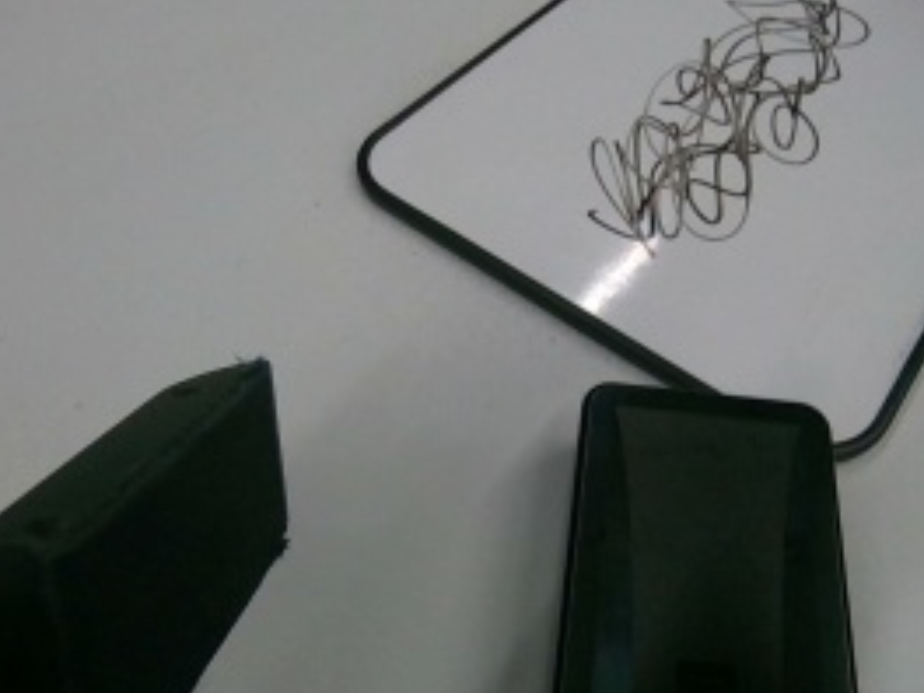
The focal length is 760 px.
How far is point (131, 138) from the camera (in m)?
0.23
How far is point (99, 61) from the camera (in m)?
0.25
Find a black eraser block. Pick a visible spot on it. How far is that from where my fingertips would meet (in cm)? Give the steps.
Where the fingertips would meet: at (628, 393), depth ≈ 11.4 cm
Black eraser block: at (708, 579), depth ≈ 13.2 cm
Ahead = object depth - fingertip depth = 13.2 - 11.4 = 1.8 cm
Right of the fingertips ≈ 1.6 cm
Down from the fingertips ≈ 3.4 cm
Distance = √(ahead² + right² + down²) = √(1.8² + 1.6² + 3.4²) = 4.2 cm
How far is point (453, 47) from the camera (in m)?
0.26
